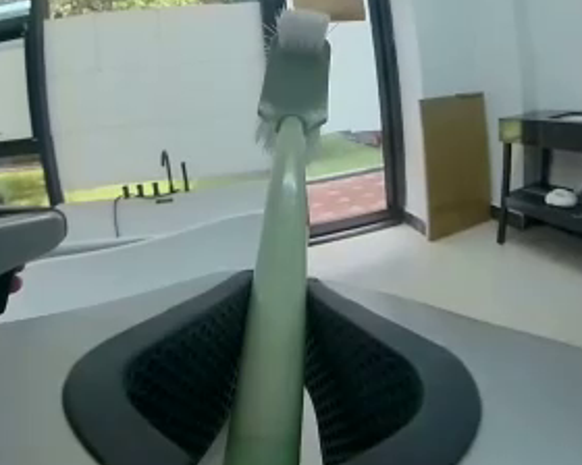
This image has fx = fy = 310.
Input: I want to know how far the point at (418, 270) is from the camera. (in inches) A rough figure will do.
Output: Depth: 136 inches.
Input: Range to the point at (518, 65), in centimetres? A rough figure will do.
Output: Estimated at 294 centimetres.
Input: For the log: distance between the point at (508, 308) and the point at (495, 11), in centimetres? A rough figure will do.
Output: Close to 330 centimetres.
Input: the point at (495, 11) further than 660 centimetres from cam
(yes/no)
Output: no
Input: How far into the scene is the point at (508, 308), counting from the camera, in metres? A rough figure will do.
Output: It's roughly 2.67 metres from the lens.
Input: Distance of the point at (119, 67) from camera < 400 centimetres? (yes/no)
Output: yes
